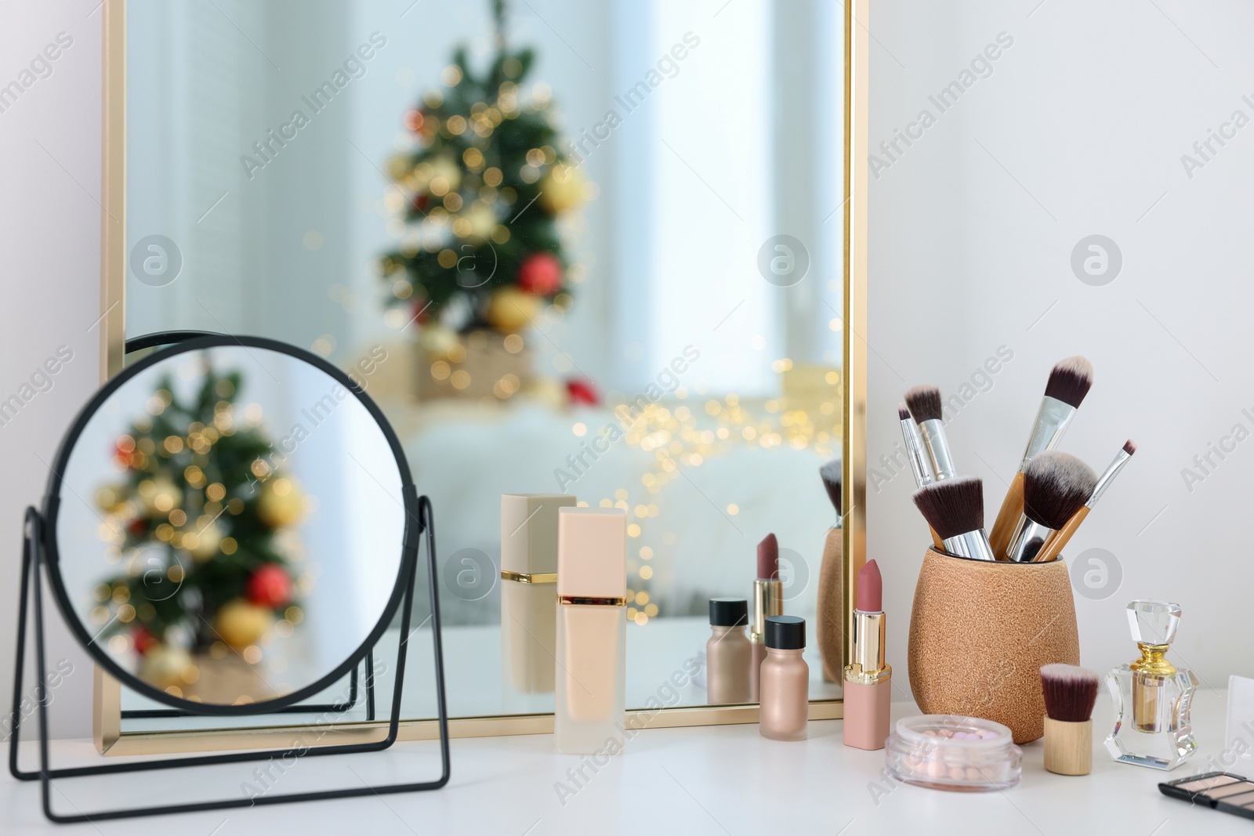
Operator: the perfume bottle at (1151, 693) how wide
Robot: approximately 4.3 cm
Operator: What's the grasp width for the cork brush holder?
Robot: approximately 9.0 cm
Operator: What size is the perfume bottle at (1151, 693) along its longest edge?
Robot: approximately 8.7 cm
